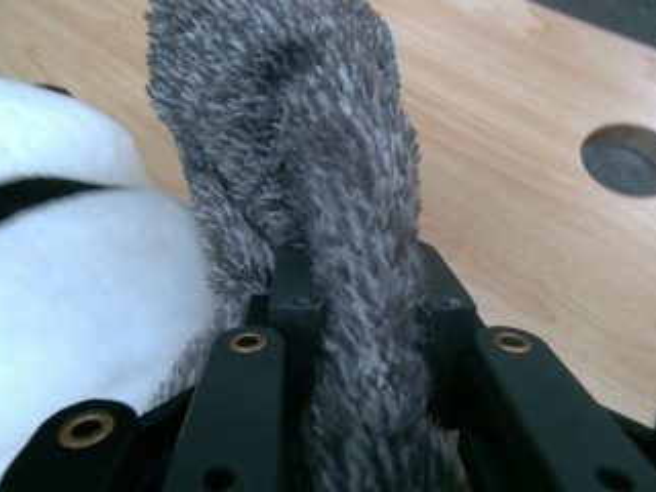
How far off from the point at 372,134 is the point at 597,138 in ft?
0.75

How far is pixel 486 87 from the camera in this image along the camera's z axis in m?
0.28

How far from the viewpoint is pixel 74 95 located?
0.31 meters

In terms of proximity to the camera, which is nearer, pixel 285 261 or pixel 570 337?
pixel 285 261

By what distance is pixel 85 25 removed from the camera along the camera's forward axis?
34.4cm

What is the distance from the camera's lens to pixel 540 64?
280mm

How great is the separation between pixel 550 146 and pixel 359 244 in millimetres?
217

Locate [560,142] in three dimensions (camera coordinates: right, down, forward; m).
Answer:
(0.131, -0.058, 0.253)

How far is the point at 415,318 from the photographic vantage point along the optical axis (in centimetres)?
7.7

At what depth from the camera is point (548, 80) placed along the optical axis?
10.78 inches

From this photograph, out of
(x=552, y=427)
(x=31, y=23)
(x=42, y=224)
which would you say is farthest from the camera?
(x=31, y=23)

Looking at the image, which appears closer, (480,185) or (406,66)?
(480,185)

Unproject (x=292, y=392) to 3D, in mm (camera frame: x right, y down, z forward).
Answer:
(-6, 25, 77)

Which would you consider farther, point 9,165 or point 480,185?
point 480,185

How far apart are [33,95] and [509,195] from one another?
226mm

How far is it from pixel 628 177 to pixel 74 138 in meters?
0.27

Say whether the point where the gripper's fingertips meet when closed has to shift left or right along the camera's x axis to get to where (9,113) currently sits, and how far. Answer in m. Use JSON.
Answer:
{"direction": "left", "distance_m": 0.123}

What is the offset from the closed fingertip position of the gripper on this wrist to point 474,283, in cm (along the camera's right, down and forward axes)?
(6.6, 1.2, 10.7)

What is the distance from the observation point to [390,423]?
0.233 feet

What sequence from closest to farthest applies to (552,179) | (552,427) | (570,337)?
(552,427) < (570,337) < (552,179)

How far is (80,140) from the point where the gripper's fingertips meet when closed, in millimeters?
126

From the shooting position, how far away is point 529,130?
0.847 feet

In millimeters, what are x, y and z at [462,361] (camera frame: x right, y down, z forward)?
(23, 20, 76)

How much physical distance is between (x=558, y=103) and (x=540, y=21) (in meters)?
0.07

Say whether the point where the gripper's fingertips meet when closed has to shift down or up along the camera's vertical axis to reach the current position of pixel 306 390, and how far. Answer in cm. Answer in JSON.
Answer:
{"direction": "down", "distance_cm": 1.9}

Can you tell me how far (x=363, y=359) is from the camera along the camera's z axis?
0.241ft

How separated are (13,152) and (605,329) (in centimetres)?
25.3
